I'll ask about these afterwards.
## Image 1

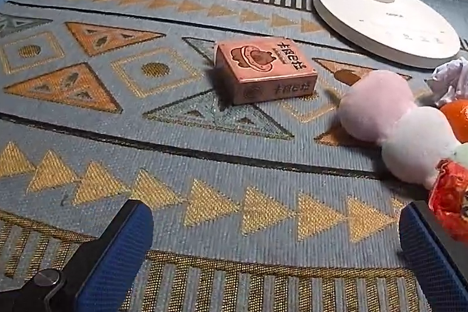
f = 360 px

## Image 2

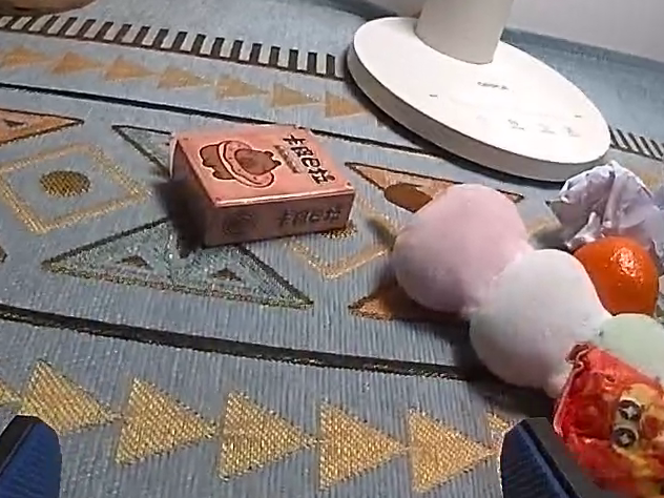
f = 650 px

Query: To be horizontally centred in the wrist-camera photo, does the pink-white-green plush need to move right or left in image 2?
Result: Left.
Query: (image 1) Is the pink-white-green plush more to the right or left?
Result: Right.
